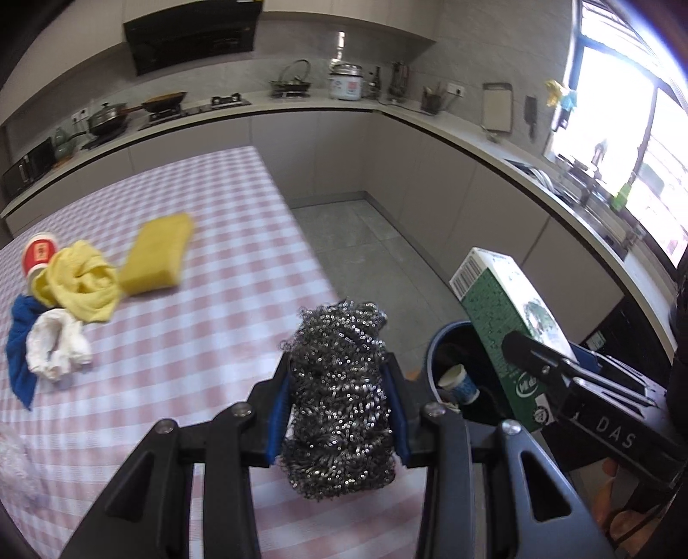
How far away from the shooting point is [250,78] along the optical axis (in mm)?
1412

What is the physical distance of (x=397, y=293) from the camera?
4.672ft

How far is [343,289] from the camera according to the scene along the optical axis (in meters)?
1.41

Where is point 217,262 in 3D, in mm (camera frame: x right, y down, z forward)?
(-117, -29, 241)

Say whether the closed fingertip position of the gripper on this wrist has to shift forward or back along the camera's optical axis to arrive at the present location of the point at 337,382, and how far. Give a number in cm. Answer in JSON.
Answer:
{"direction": "back", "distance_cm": 3.9}

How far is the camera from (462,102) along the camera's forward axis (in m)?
1.37

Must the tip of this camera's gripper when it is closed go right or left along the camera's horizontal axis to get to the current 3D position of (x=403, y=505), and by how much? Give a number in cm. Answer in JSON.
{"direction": "right", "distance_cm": 4.2}

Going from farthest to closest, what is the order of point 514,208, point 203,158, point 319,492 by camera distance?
point 514,208, point 203,158, point 319,492

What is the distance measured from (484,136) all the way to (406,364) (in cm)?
146.2

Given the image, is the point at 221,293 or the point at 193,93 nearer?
the point at 221,293

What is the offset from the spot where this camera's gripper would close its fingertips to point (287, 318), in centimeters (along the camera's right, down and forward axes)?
(-3.8, -1.4, 7.4)

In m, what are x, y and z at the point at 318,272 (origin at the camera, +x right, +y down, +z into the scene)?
(-0.015, -0.018, 0.243)

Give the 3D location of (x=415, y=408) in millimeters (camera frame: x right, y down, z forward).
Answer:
(26, 38, 77)

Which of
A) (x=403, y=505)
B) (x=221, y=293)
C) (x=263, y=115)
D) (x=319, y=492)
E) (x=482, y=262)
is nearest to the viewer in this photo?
(x=319, y=492)

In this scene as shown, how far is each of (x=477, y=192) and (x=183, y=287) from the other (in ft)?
4.11

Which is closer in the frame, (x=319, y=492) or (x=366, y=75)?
(x=319, y=492)

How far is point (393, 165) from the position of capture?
5.098 ft

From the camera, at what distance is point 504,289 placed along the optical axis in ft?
0.46

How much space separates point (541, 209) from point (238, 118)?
1.61 metres

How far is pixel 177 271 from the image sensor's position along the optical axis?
21.4 centimetres

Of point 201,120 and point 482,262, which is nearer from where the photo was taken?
point 482,262

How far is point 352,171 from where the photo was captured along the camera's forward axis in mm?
1829

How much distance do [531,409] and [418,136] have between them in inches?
60.52

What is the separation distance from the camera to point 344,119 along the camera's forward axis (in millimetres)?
1472

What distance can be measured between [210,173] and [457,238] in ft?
4.08

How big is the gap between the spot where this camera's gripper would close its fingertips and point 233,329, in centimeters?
10.2

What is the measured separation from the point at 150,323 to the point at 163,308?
19mm
